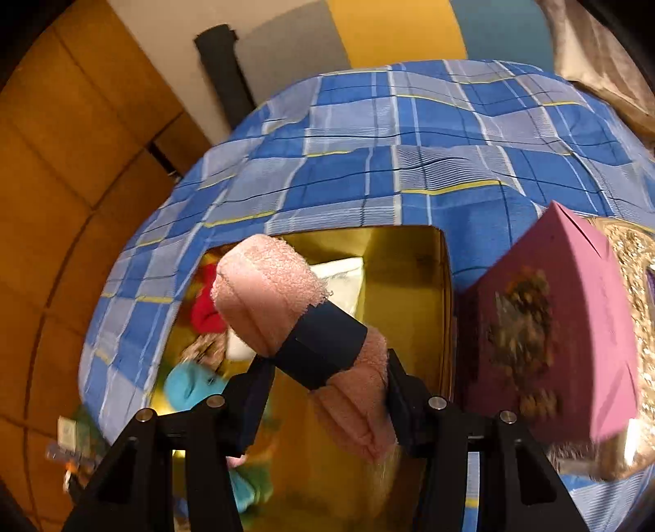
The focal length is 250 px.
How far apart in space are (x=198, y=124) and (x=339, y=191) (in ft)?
4.129

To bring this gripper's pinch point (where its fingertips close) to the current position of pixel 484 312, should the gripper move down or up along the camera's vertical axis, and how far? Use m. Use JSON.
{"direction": "up", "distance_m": 0.020}

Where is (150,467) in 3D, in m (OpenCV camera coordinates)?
(-0.047, 0.049, 0.041)

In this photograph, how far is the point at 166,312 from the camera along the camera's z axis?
0.347m

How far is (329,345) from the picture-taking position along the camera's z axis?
0.105m

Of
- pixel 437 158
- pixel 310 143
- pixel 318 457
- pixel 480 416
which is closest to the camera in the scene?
pixel 480 416

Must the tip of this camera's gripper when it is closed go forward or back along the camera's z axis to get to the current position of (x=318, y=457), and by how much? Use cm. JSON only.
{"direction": "forward", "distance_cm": 4.6}

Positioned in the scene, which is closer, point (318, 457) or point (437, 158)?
point (318, 457)

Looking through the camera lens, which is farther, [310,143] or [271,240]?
[310,143]

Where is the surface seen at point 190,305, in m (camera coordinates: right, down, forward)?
(-0.162, 0.024, 0.271)

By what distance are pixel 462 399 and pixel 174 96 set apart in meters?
1.522

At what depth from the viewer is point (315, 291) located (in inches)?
4.41

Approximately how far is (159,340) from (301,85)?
0.647m

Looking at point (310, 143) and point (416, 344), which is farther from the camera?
point (310, 143)

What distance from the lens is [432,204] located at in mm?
261

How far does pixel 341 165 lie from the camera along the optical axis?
35.1cm

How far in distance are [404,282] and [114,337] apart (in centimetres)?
56.8

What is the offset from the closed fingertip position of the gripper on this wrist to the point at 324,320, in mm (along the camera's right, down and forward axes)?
(-2, -21, -20)

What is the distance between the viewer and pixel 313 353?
0.335 ft

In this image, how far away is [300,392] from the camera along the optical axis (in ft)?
0.691

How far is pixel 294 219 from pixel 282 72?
2.313 feet

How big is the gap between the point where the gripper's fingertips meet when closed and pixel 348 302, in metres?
0.080

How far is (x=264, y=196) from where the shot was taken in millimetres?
386

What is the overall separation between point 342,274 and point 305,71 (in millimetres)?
793

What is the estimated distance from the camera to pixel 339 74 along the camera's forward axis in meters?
0.453

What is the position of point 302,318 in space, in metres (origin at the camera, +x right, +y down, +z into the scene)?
(-0.010, 0.014, 0.106)

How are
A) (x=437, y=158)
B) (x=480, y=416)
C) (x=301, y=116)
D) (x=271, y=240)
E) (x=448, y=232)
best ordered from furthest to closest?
(x=301, y=116), (x=437, y=158), (x=448, y=232), (x=271, y=240), (x=480, y=416)
